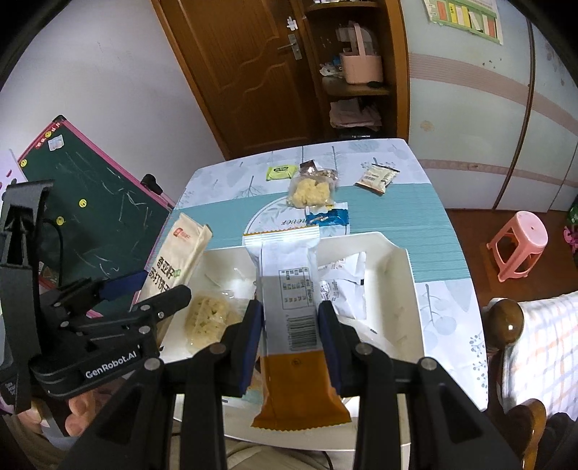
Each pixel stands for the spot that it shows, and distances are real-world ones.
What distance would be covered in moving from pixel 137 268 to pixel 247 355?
0.744 meters

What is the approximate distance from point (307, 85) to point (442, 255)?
1397 millimetres

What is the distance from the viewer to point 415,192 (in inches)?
15.32

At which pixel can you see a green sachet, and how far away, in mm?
[278,172], 504 mm

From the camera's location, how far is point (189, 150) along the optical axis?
1.293 metres

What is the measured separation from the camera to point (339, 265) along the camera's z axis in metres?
0.276

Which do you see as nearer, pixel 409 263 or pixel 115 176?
pixel 409 263

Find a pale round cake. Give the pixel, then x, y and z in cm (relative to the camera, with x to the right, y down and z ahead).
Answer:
(209, 318), at (-11.1, 9.7, 28.2)

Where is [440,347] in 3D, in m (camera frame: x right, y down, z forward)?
(0.205, 0.134, 0.226)

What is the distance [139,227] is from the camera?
2.154 ft

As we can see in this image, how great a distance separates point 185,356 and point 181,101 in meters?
1.548

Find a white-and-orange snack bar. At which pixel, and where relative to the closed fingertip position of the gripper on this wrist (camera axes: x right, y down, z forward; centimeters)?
(289, 311), offset (-0.1, -0.2, -1.2)

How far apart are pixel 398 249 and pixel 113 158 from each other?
1160 mm

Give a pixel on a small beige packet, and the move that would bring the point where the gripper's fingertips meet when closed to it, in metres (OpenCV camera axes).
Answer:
[377,177], offset (0.180, -0.182, 0.283)

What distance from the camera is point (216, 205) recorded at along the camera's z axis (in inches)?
20.30

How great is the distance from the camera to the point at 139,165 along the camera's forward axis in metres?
0.898

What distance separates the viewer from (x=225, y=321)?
11.22 inches

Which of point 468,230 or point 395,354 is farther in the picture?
point 468,230

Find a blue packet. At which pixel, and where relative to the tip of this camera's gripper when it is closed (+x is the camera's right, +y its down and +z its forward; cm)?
(330, 217), offset (7.2, -9.1, 25.4)

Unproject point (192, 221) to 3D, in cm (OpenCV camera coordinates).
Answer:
(-8.4, -2.3, 17.6)

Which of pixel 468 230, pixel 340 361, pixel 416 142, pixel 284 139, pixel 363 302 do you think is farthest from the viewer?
pixel 284 139

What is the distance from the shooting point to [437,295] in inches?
10.59
